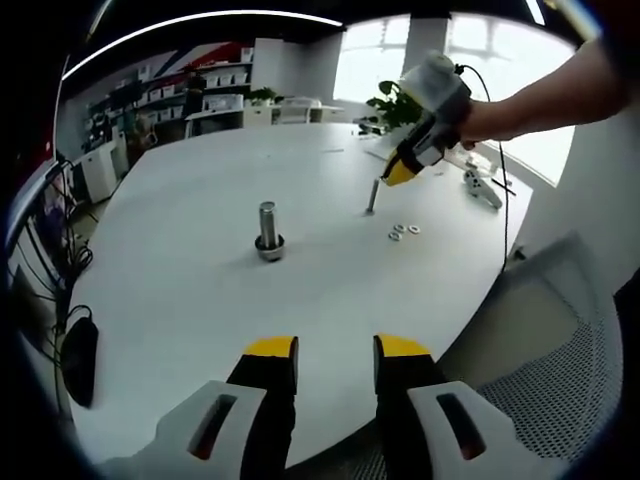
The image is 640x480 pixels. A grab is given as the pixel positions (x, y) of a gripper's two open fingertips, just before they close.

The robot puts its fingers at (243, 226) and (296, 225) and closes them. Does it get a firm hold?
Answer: Yes

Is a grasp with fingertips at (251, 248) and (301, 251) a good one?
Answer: No

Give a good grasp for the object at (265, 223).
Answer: [[251, 231], [286, 228]]

